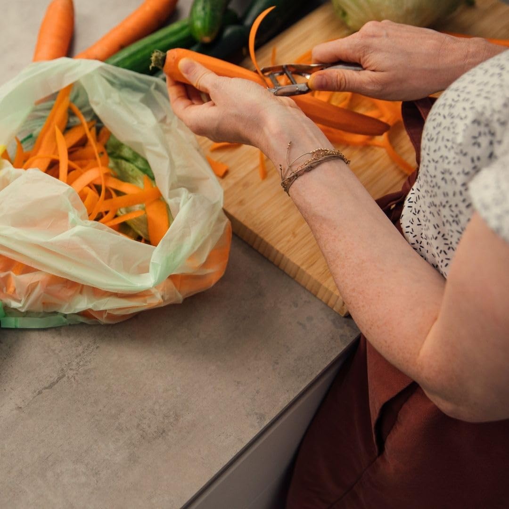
- which of the peeled carrot at (302, 101) and the gold bracelet at (307, 164) does the camera see from farther away
- My answer is the peeled carrot.
- What distance is point (363, 263) from the camera at?
- The camera is 61.8 cm from point (363, 263).
- Range to the vegetable peeler at (299, 71)?
- Roughly 80.8 cm.
- What is the true 3D distance from the peeled carrot at (302, 101) to the gold bracelet at (307, 164)?
- That's roughly 14.0 cm.
- Quick check: how far is point (363, 263) from the vegetable peeler at (299, 71)?
- approx 26.7 cm
- So how far away from us is point (479, 407) in this picture?
- 57.6 cm, roughly.
